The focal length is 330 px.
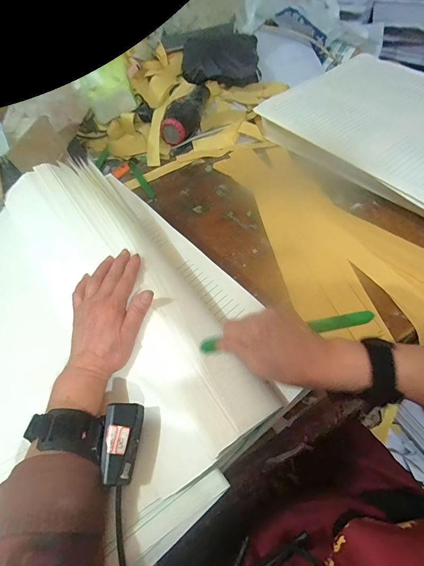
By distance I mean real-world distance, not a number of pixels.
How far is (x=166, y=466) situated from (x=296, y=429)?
20.6 centimetres

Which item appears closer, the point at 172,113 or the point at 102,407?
the point at 102,407

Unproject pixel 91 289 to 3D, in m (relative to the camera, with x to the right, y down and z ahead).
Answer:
(-0.145, 0.007, 0.391)

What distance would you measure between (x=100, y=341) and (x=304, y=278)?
1.139 feet

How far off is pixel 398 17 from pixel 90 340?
133.0 cm

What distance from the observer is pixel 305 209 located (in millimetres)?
631

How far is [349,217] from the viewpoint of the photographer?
61.3cm

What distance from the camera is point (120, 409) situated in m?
0.33

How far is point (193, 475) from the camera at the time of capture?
0.30m

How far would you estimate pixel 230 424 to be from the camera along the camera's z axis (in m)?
0.30

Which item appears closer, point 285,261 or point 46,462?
point 46,462

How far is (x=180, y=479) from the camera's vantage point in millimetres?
303

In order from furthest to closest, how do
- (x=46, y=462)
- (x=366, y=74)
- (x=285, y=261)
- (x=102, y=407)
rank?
(x=366, y=74) > (x=285, y=261) > (x=102, y=407) > (x=46, y=462)

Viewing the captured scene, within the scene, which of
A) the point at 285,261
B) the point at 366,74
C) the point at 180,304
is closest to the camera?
the point at 180,304

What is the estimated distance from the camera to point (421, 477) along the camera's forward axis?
3.539 ft

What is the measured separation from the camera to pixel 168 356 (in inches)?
13.74

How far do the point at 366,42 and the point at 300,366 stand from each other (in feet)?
3.75

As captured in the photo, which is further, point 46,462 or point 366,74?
point 366,74

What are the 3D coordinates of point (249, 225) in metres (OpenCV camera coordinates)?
(0.075, -0.112, 0.639)

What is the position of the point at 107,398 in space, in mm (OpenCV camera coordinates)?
(-105, 116, 326)

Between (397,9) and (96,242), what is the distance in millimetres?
1218

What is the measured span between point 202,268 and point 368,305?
0.27m

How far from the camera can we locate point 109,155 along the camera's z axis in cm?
77.4
